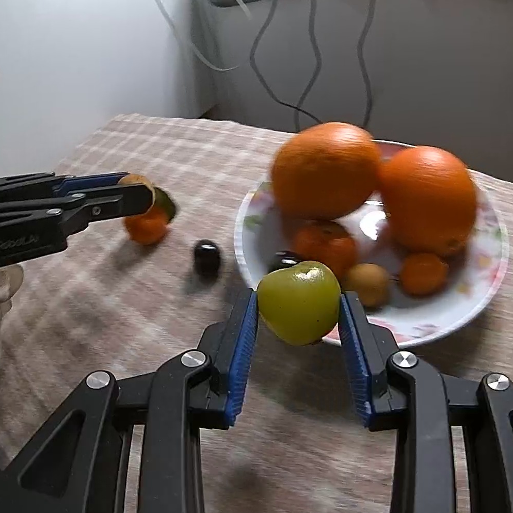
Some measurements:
Moving the center of a region of interest from the green fruit at column 299, row 299 over to the dark fruit at column 207, row 252, is the horizontal move to the right or left?
left

If this were one lens of a stereo pair, which would show the larger disparity between left and right images: the green fruit at column 299, row 299 or the dark fruit at column 207, row 252?
the green fruit

A robot ignoring depth compares the image sizes of the dark fruit at column 207, row 252 and the green fruit at column 299, row 299. Would it underestimate or overestimate the true size of the green fruit at column 299, row 299 relative to the dark fruit at column 207, row 252?
overestimate

Which has fewer pixel columns between it and the image's right edge: the green fruit at column 299, row 299 or the dark fruit at column 207, row 252?
the green fruit

